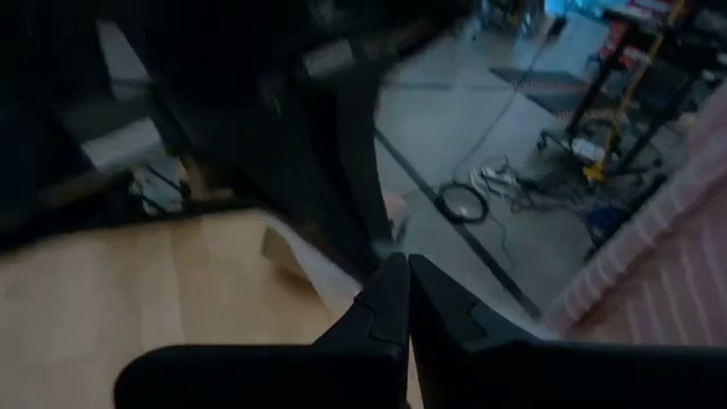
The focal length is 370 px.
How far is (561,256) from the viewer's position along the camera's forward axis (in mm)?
1892

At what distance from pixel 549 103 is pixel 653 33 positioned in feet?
4.523

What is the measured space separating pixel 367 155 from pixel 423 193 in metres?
1.948

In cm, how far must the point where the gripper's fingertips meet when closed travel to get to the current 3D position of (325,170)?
3.8

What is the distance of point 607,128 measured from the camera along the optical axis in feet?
8.646

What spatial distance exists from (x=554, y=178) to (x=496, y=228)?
828 mm

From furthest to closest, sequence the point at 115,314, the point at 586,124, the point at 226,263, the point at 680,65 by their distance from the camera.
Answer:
the point at 586,124 > the point at 680,65 > the point at 226,263 > the point at 115,314

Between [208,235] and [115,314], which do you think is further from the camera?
[208,235]

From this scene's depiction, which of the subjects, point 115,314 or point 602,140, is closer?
point 115,314

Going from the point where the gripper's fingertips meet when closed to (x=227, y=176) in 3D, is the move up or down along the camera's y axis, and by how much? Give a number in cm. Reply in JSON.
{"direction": "up", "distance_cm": 2.7}

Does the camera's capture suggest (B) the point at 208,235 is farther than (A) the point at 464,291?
Yes

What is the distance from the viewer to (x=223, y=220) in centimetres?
58.4

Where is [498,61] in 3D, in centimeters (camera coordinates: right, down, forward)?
(156.2, -172.5, 437.9)

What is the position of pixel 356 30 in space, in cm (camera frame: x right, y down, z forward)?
(-0.3, -5.6, 11.7)

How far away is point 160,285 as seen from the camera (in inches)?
18.67

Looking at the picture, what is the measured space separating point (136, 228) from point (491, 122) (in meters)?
2.903

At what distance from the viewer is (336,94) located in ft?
0.356

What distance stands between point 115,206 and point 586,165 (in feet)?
8.199

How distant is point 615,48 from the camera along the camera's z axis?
8.173 ft

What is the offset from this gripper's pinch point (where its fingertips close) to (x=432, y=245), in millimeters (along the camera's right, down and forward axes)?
(297, 167, 1635)

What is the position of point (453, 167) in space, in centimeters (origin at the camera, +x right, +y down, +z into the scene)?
(54.6, -24.5, 232.6)

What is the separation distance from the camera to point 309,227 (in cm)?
11.3

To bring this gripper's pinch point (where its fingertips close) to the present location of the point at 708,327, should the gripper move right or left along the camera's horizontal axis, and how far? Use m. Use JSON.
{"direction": "right", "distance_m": 0.680}

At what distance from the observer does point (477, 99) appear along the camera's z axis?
130.69 inches

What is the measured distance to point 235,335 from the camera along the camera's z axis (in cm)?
44.7

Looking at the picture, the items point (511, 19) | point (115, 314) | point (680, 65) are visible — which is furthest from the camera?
point (511, 19)

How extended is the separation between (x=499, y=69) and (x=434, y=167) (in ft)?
8.316
